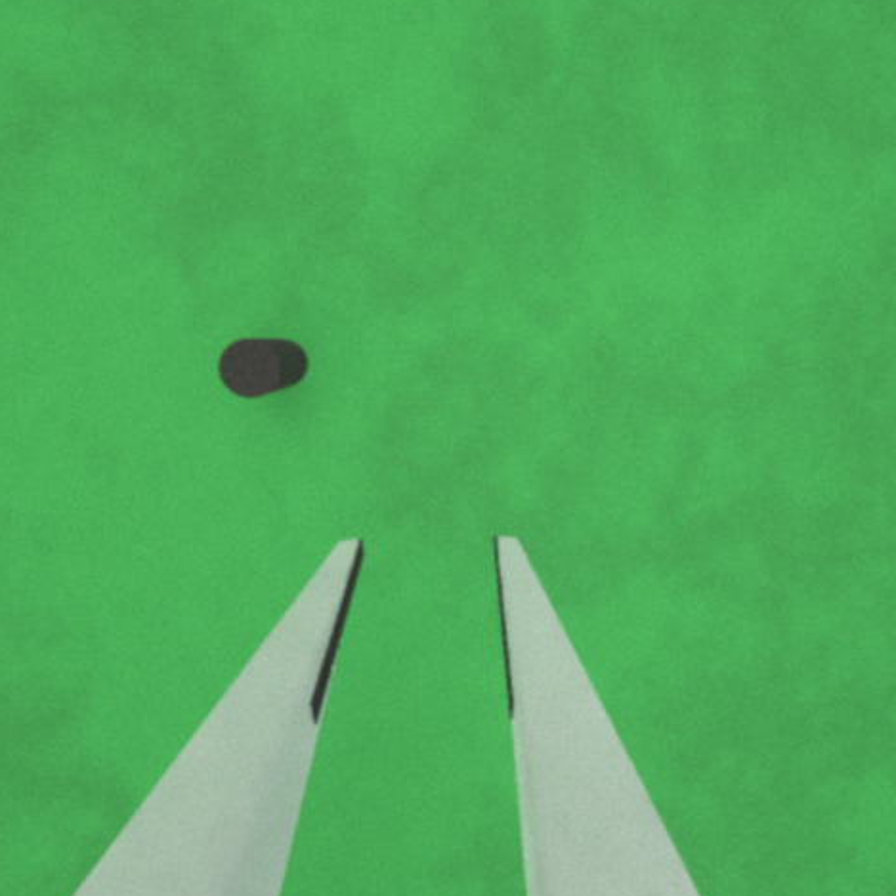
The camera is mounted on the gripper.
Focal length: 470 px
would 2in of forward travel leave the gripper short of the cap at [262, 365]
no
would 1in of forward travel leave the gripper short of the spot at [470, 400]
yes
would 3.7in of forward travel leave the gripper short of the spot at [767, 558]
no
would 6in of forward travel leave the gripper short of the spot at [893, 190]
no
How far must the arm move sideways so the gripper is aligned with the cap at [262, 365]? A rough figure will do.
2in left
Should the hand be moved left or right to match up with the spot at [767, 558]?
right
